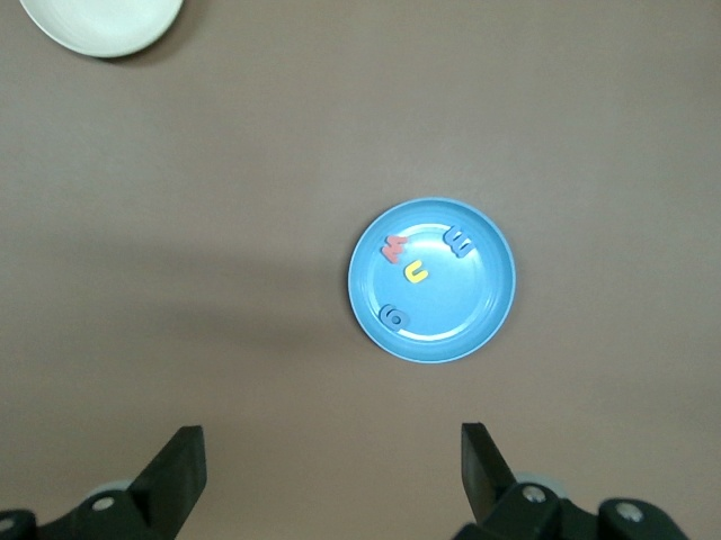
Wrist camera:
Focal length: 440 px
[request] With the cream-white round plate @ (104, 28) as the goal, is the required motion of the blue plate @ (432, 275) to the left or to the right in the image?
[reply] left
[request] Hey, quick question: would the blue plate @ (432, 275) be too wide for the gripper if the fingers open to 40 cm? Answer yes or no.
[reply] no
[request] Compared with the blue plate @ (432, 275), is the cream-white round plate @ (104, 28) down or up in the picture?
[reply] up
